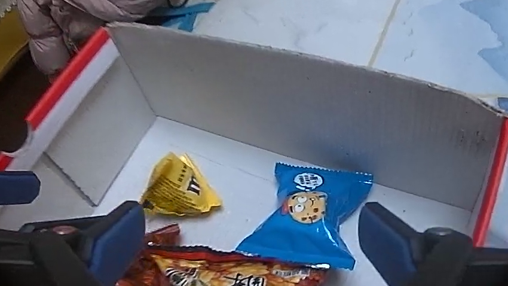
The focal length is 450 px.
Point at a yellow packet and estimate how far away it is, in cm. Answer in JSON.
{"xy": [177, 190], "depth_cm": 30.5}
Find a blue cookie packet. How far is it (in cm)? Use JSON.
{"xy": [317, 198], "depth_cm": 25.7}
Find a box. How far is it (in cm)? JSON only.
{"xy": [141, 93], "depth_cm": 36.9}
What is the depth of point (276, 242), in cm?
24.8
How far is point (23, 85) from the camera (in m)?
1.644
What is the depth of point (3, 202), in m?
0.199
